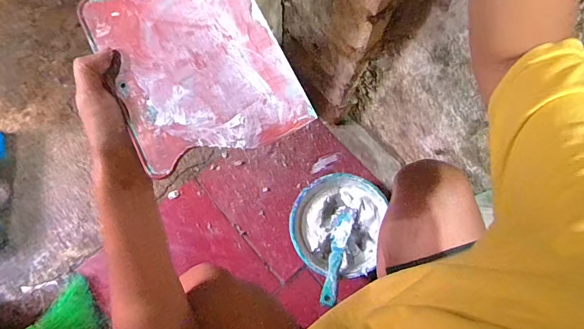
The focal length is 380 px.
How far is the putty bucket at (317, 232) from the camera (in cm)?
78.0
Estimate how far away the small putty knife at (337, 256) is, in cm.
73.8
